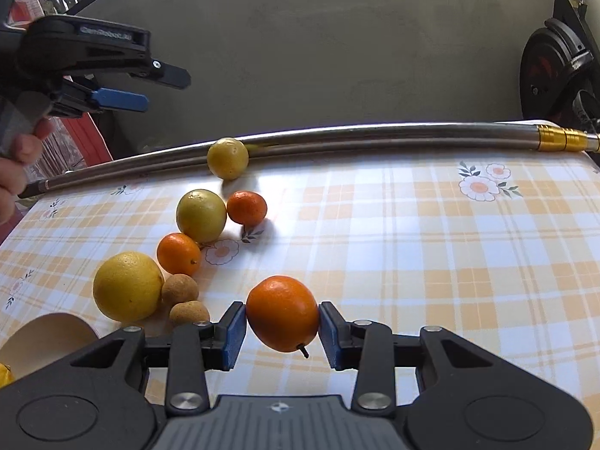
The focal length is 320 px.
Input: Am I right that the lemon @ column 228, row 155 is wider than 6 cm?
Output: No
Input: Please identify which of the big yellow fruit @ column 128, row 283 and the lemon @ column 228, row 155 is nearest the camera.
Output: The big yellow fruit
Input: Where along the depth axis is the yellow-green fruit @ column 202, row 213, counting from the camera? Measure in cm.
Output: 26.2 cm
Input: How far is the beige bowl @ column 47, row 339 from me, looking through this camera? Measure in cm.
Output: 22.7 cm
